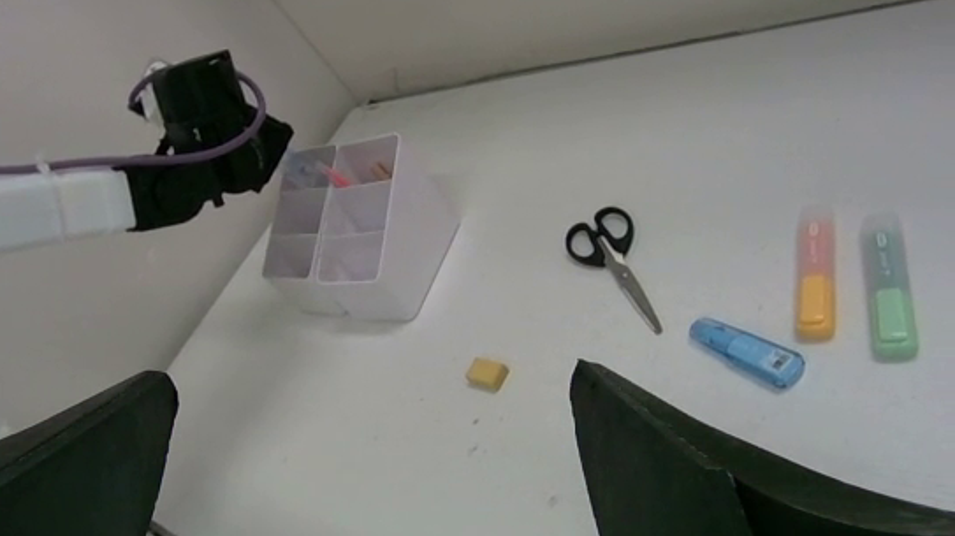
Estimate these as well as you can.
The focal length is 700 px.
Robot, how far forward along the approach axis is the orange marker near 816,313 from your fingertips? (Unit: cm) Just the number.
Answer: 20.8
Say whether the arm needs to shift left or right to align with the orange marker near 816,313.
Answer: right
